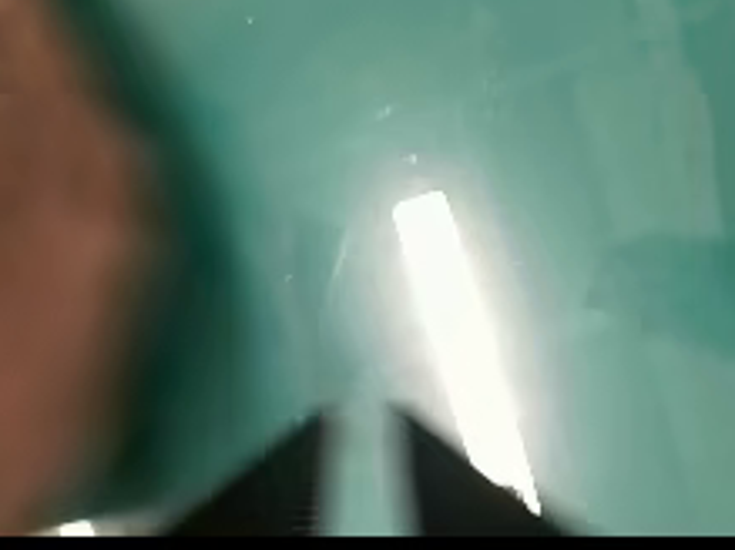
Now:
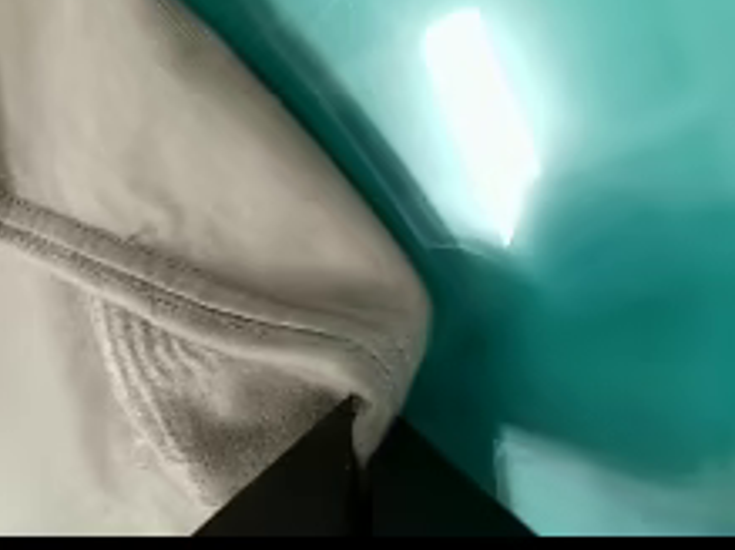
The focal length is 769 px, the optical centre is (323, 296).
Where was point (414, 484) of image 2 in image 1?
on the gripper
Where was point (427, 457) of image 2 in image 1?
on the gripper
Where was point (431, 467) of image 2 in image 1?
on the gripper
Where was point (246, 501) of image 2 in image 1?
on the gripper
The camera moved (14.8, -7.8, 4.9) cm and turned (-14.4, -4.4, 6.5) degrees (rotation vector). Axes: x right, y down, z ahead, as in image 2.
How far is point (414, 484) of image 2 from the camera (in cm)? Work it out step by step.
In image 1: it moves with the camera, so can't triangulate
Depth: about 14.5 cm
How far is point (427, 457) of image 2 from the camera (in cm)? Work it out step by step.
In image 1: it moves with the camera, so can't triangulate
Depth: about 15.5 cm
